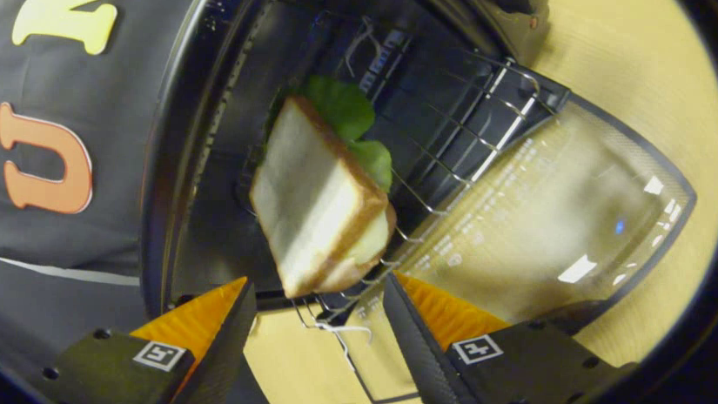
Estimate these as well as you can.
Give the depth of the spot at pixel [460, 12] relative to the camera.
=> 9.7 centimeters
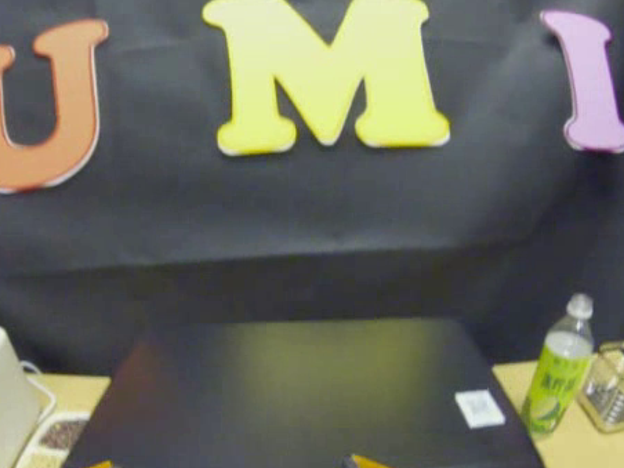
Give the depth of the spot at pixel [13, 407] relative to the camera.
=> 42.3 centimeters
